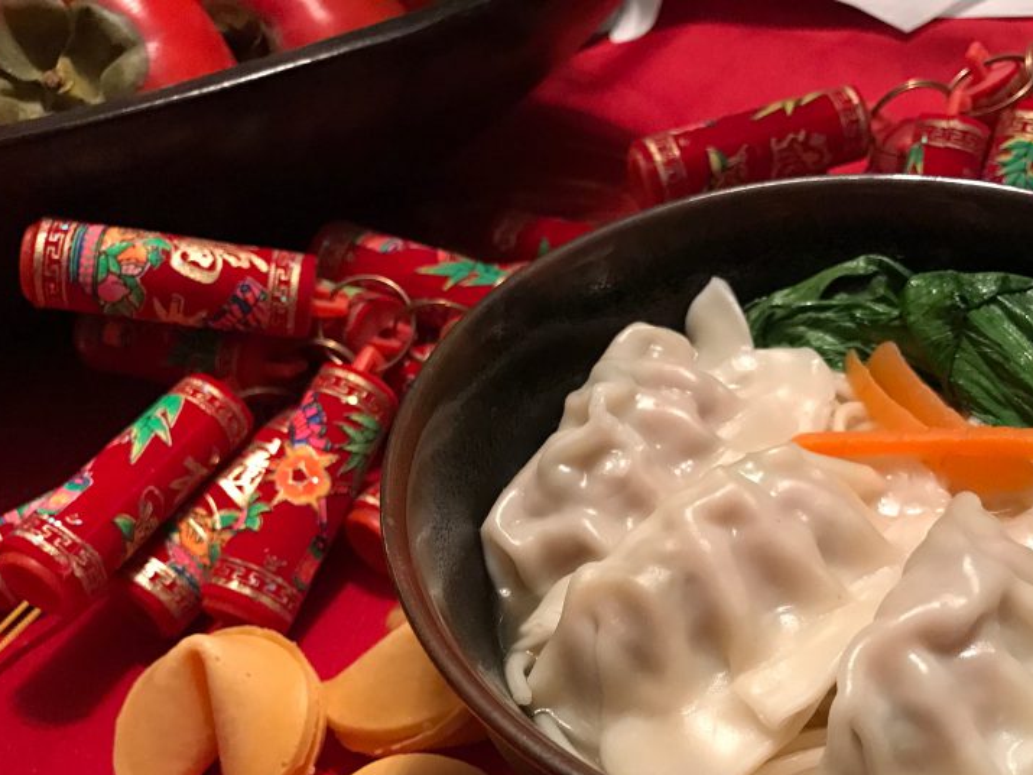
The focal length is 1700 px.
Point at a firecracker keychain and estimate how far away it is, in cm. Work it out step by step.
Position in the image: (172, 279)
Endpoints: (22, 258), (341, 302)
Apparent size = sqrt((341 - 22)^2 + (302 - 258)^2) = 322 px
Real size: about 7.7 cm
Distance from the camera = focal length * real size / apparent size = 1700 * 7.7 / 322 = 40.7 cm
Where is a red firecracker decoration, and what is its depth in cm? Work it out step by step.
Position in the image: (120, 496)
Endpoints: (18, 594), (233, 392)
Apparent size = sqrt((233 - 18)^2 + (594 - 392)^2) = 295 px
Real size: about 6.6 cm
Distance from the camera = focal length * real size / apparent size = 1700 * 6.6 / 295 = 38.0 cm
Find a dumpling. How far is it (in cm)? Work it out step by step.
Position in the image: (712, 623)
Endpoints: (577, 748), (879, 476)
Apparent size = sqrt((879 - 577)^2 + (748 - 476)^2) = 406 px
Real size: about 7.4 cm
Distance from the camera = focal length * real size / apparent size = 1700 * 7.4 / 406 = 31.0 cm
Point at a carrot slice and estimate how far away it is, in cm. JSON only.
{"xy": [939, 443], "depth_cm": 33.0}
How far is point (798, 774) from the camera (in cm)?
30.3
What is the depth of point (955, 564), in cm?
29.8
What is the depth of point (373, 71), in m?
0.418
